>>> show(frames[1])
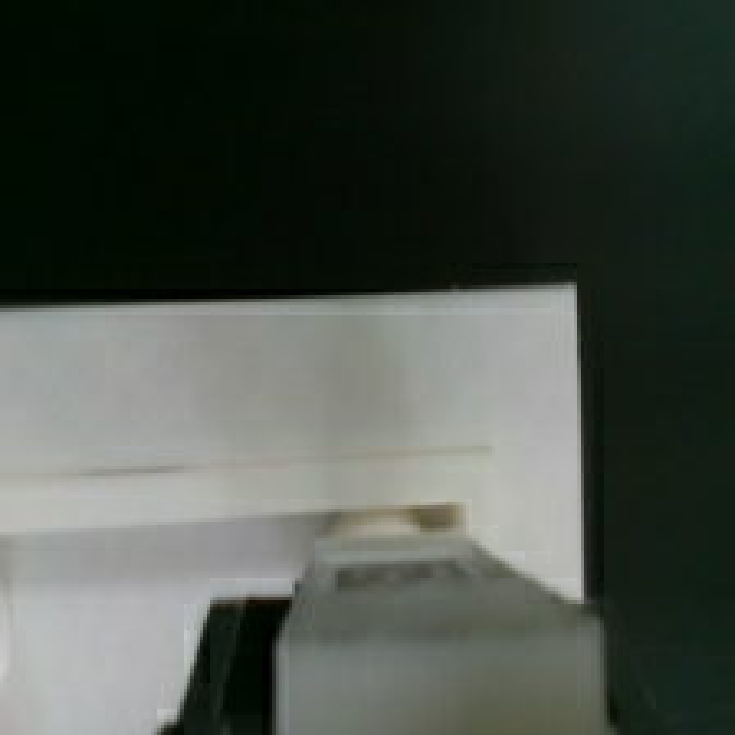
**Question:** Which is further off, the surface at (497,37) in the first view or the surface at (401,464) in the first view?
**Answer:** the surface at (497,37) in the first view

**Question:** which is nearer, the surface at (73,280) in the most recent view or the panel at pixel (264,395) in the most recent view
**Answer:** the panel at pixel (264,395) in the most recent view

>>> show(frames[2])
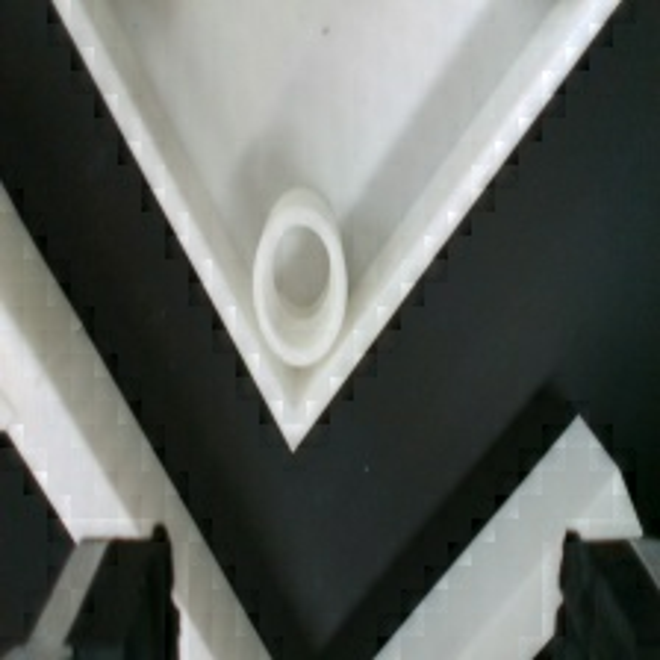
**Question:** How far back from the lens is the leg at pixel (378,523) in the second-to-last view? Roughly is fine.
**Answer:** roughly 12 cm

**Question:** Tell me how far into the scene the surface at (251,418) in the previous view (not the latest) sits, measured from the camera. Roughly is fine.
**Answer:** roughly 11 cm

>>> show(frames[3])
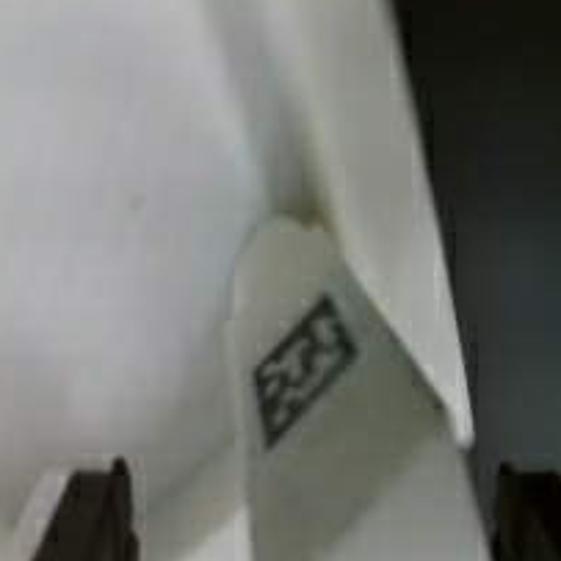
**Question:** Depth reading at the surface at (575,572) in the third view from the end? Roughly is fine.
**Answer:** roughly 12 cm

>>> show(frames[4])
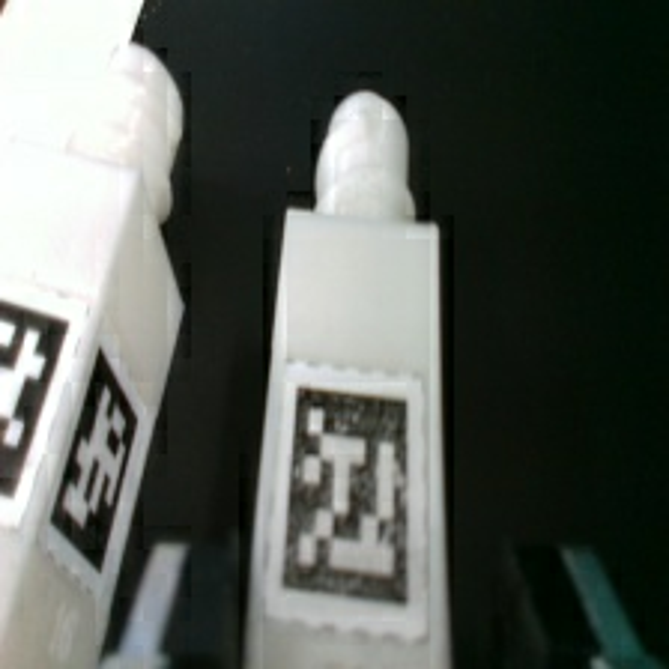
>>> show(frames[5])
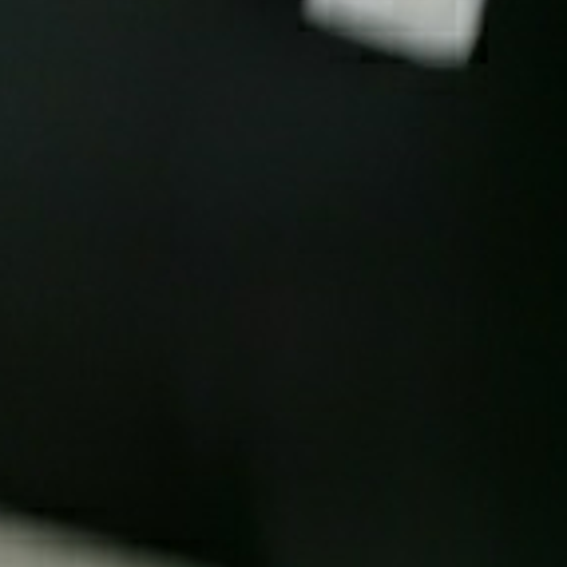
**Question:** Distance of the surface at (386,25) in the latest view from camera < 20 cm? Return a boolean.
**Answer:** true

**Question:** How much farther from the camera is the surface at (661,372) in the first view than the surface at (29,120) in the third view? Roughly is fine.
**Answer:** 2 cm

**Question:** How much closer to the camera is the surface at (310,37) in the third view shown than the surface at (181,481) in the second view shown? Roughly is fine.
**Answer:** 9 cm

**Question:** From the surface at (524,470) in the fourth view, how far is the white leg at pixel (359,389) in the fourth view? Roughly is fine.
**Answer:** roughly 5 cm

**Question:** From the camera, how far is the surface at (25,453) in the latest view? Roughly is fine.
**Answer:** roughly 15 cm

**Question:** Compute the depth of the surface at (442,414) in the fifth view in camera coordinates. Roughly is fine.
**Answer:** roughly 15 cm

